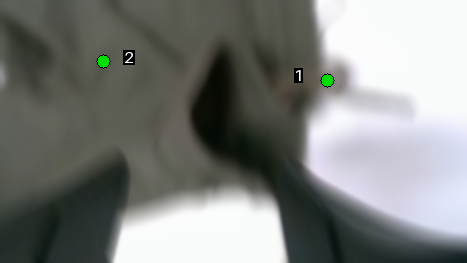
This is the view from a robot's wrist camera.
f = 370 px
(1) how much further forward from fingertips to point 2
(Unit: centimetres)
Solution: About 18.9 cm along the axis.
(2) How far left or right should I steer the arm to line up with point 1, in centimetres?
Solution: Close to 9.1 cm right.
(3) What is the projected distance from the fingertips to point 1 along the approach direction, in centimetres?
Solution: Approx. 11.9 cm.
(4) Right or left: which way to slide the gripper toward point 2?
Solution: Should be left.
